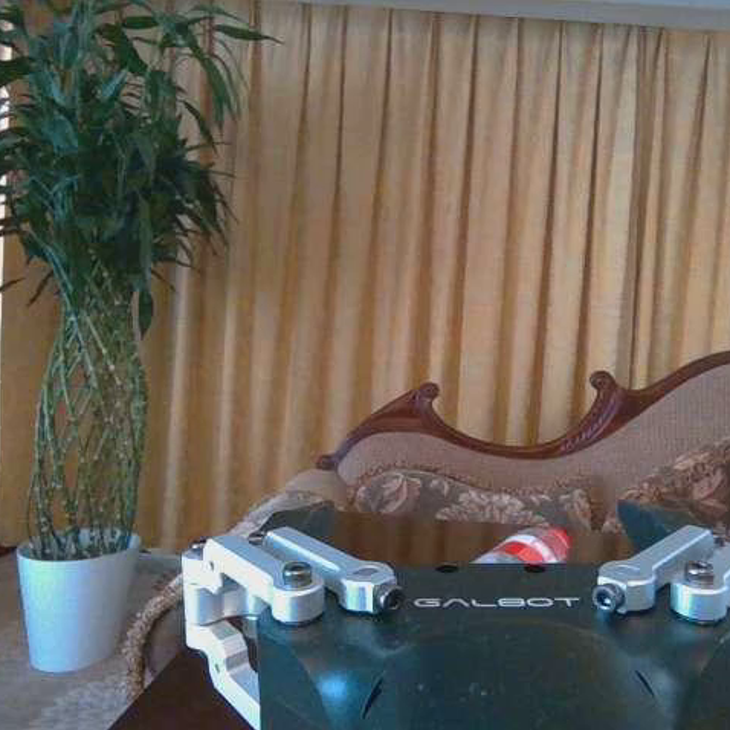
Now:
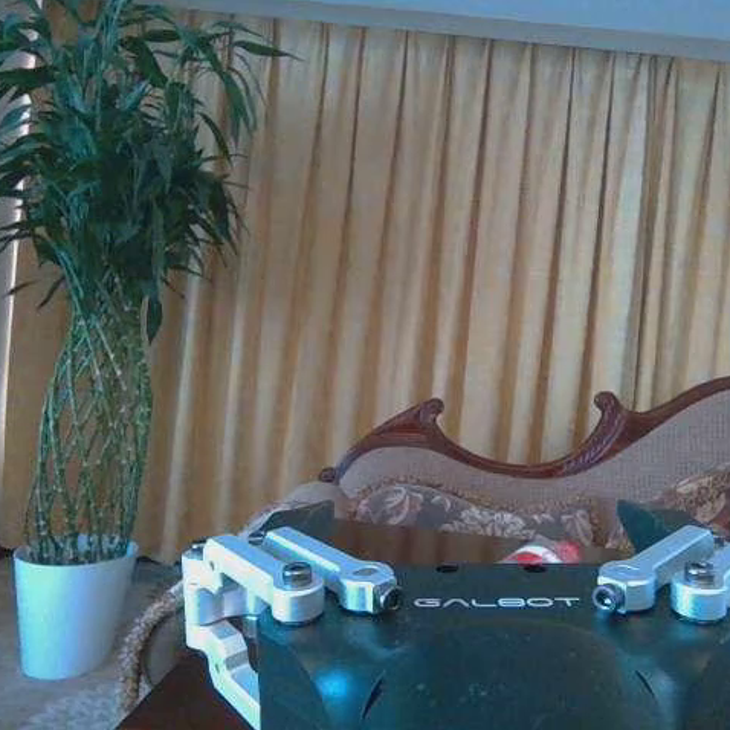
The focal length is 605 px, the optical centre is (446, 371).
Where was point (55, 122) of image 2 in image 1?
[35, 115]
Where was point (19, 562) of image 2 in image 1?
[22, 559]
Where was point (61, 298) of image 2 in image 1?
[50, 294]
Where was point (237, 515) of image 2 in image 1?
[236, 506]
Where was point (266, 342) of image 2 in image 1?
[260, 331]
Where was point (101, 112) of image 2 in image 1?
[81, 103]
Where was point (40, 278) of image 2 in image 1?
[28, 275]
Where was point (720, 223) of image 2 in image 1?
[712, 197]
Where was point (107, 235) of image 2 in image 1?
[93, 229]
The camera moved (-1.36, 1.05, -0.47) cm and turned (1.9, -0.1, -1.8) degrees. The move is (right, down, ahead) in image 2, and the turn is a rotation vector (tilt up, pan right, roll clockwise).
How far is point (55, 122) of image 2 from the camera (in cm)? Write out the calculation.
Match in image 1: (35, 115)
Lens distortion: small
Corrected for the turn = (35, 115) rotated by (-1.9, 0.1, 1.8) degrees = (50, 126)
Shift in x = 50 − 55 = -5 px, too small to triangulate
Depth by eye ≈ 170.8 cm
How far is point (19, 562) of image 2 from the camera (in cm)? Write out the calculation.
Match in image 1: (22, 559)
Lens distortion: small
Corrected for the turn = (22, 559) rotated by (-1.9, 0.1, 1.8) degrees = (13, 567)
Shift in x = 13 − 19 = -6 px, too small to triangulate
Depth by eye ≈ 172.5 cm
